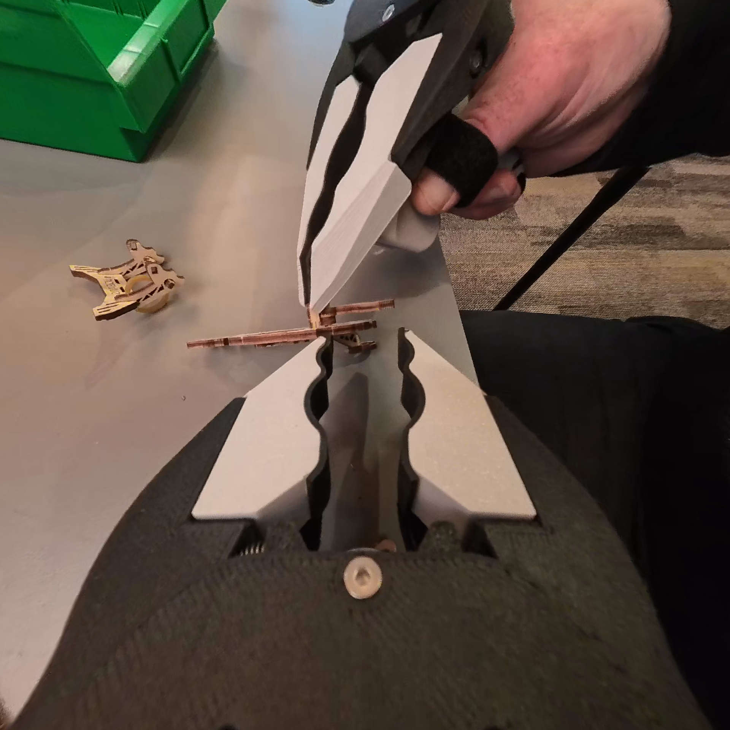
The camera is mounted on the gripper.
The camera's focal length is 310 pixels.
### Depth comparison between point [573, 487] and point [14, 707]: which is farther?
Point [14, 707], by depth.

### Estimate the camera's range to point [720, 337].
21.3 cm or so.

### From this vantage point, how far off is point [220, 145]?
Roughly 23.5 cm from the viewpoint.

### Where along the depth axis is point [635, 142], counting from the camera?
Close to 15.6 cm.

